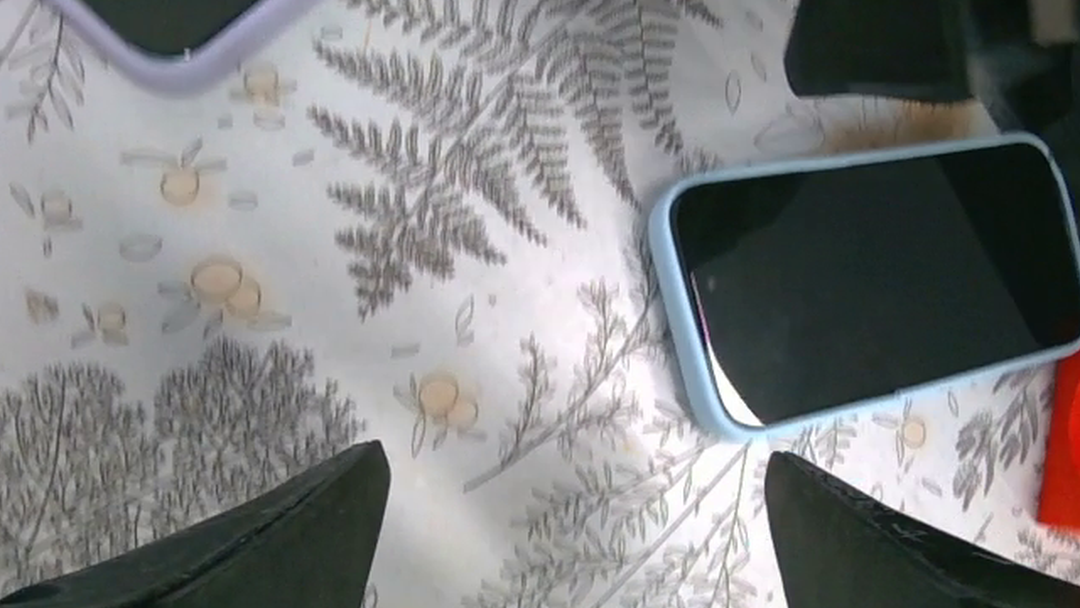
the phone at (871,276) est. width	3 inches
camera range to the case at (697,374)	8 inches
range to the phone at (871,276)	9 inches
